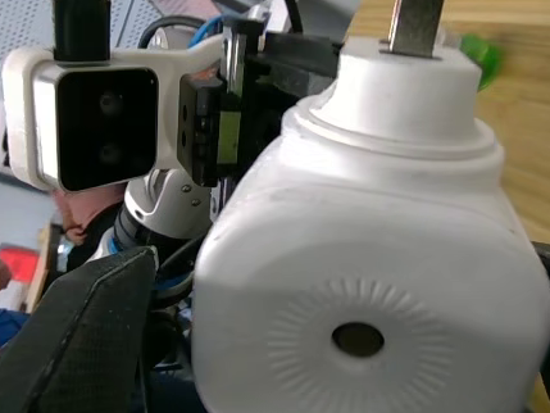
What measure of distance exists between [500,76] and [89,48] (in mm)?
355

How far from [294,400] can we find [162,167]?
0.123 metres

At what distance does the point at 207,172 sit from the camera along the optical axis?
6.71 inches

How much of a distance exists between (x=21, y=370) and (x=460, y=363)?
2.43 inches

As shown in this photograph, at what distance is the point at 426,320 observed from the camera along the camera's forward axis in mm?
74

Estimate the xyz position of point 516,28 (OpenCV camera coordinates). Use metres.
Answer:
(0.201, -0.149, 0.410)

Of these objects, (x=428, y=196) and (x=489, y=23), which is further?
(x=489, y=23)

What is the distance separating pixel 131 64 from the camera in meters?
0.169

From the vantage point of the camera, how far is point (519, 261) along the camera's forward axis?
0.233 ft

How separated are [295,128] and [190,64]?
0.118 metres

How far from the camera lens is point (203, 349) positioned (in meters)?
0.084

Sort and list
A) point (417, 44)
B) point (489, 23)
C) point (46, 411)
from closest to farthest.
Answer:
1. point (46, 411)
2. point (417, 44)
3. point (489, 23)

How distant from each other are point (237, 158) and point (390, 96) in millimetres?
102

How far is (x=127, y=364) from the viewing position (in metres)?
0.087

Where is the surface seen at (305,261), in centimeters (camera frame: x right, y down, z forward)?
(0.4, 0.8, 7.3)

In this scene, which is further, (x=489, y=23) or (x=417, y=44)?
(x=489, y=23)

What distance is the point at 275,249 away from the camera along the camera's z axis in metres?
0.074

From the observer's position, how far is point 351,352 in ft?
0.270

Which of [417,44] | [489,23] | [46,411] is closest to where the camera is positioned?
[46,411]

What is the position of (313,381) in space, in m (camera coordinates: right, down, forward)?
(0.006, 0.029, 0.084)

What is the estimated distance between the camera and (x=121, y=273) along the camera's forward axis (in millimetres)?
88
